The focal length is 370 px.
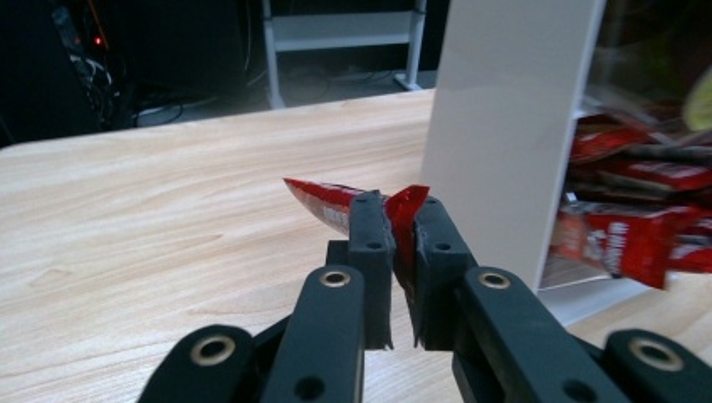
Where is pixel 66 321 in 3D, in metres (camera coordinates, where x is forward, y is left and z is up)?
(0.204, 0.164, -0.068)

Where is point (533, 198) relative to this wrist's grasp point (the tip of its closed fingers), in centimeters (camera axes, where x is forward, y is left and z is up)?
(6.0, -7.5, 0.9)

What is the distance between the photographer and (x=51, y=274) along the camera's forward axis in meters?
0.228

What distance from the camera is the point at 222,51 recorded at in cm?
141.6

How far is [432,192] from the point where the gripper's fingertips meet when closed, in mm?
153

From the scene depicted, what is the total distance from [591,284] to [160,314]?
270 millimetres

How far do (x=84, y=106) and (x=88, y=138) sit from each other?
108.4 centimetres

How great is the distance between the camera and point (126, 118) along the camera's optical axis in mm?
1421

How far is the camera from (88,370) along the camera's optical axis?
0.185m

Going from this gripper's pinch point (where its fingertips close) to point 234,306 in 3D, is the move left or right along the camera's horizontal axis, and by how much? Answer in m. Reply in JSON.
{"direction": "left", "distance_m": 0.082}

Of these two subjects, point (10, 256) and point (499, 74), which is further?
point (10, 256)

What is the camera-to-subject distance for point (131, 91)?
1.523 m

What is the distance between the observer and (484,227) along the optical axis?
21.3 centimetres

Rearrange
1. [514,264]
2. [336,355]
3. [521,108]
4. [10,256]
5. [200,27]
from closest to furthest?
[336,355]
[521,108]
[514,264]
[10,256]
[200,27]

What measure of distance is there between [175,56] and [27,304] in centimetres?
153.8

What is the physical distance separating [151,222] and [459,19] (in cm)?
24.4

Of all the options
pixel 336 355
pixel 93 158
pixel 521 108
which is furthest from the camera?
pixel 93 158

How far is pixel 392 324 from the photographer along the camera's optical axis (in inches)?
8.37

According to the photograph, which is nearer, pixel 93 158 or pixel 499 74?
pixel 499 74

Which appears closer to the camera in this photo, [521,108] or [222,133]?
[521,108]

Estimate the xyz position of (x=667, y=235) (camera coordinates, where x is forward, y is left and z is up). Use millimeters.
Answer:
(136, -117, -13)

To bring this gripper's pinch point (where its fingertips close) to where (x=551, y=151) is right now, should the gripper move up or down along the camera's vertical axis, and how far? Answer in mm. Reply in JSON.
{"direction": "up", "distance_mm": 29}

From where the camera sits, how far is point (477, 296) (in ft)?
0.223

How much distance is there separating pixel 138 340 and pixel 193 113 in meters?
1.608

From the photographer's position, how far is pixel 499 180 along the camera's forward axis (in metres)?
0.191

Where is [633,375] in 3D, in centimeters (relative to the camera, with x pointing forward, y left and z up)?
(5.2, -4.0, -2.5)

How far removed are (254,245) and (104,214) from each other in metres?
0.120
